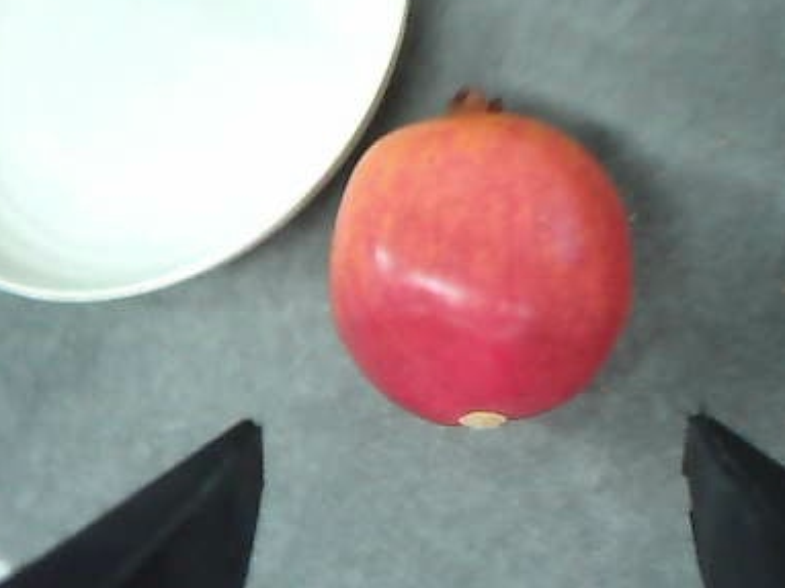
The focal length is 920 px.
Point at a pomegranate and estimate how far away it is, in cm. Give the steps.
Position in the image: (482, 230)
Opposite edges: (407, 409), (549, 125)
Size in pixels = √((549 − 407)² + (409 − 125)²) = 318 px
Physical size ≈ 7.6 cm
Depth = focal length × physical size ÷ size in pixels = 920 × 7.6 ÷ 318 = 22.0 cm
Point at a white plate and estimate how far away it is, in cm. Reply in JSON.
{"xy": [150, 3], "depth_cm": 33.6}
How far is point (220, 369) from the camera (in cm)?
29.1
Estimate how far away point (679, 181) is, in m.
0.267
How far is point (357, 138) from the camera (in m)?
0.277
